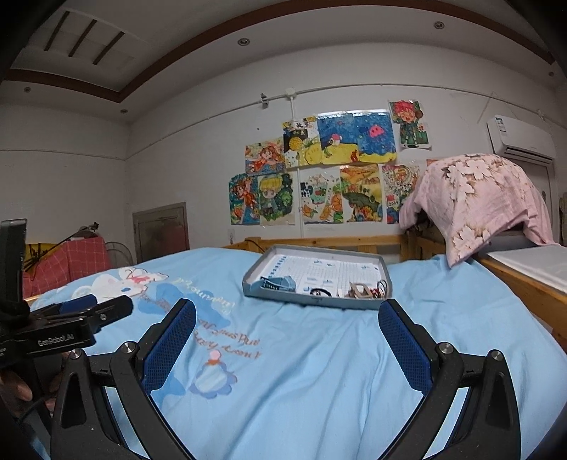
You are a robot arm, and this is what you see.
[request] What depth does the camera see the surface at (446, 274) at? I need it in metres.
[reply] 0.43 m.
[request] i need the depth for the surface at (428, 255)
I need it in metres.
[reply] 0.93 m.
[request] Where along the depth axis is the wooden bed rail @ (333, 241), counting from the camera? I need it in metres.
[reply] 1.35 m.
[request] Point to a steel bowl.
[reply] I don't see the steel bowl anywhere in the frame.
